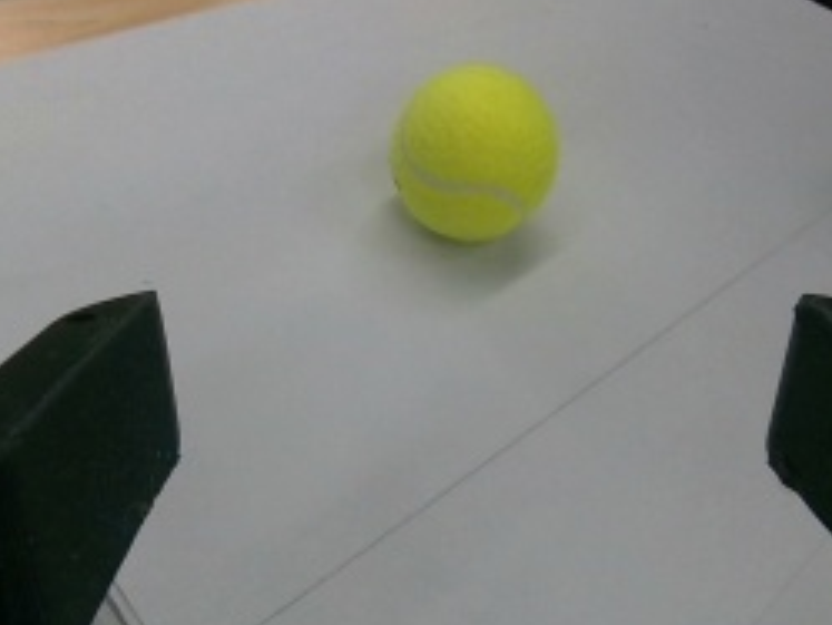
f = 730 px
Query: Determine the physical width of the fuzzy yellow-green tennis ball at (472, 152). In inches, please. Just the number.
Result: 2.4
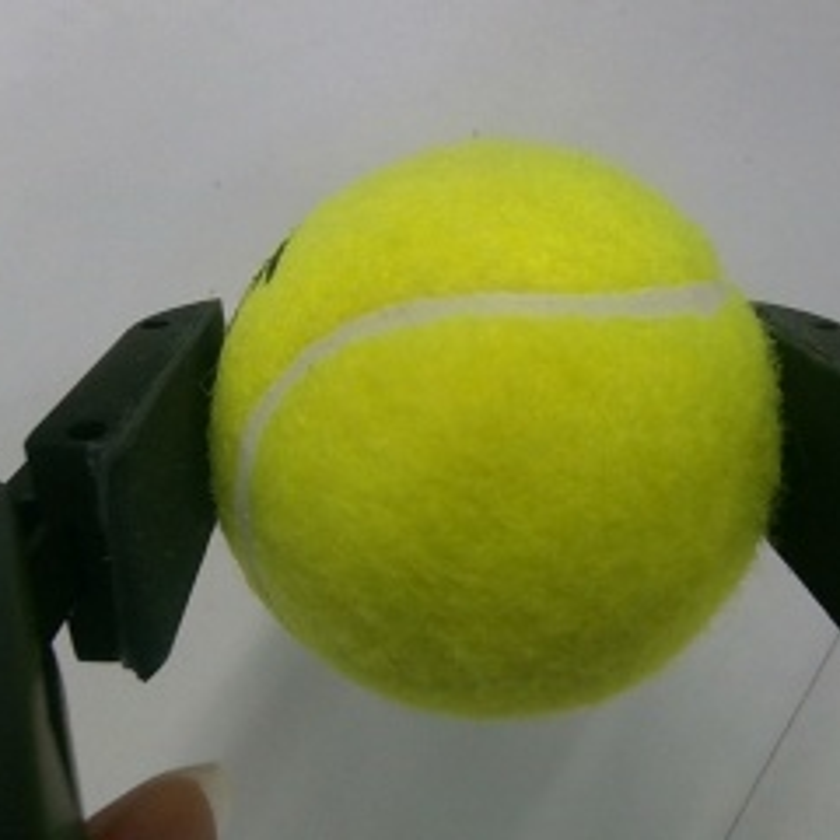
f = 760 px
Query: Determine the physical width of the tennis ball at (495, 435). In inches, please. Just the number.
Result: 2.3
